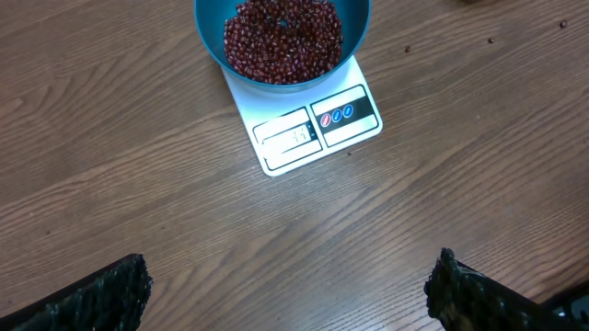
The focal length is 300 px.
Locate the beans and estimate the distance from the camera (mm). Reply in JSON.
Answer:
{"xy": [281, 38], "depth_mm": 328}

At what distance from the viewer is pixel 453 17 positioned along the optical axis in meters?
0.390

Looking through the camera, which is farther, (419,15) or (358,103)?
(419,15)

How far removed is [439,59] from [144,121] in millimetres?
383

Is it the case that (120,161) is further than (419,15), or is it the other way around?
(419,15)

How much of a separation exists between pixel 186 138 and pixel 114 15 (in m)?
0.196

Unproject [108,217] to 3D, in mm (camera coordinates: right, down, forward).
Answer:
(-225, 61, 357)

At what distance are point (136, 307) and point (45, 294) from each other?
1.217 feet

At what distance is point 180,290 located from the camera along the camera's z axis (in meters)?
0.347

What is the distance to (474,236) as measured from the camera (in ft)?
1.166

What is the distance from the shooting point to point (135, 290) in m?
0.089

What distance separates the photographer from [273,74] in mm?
317

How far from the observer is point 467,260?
0.352 metres

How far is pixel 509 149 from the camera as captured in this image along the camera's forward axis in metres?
0.369

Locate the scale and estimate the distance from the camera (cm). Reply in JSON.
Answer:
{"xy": [313, 130], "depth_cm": 35.3}

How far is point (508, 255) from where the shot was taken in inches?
13.88

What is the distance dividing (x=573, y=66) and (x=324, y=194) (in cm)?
36.3

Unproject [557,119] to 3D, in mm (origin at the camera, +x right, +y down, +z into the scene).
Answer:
(330, -59, 373)
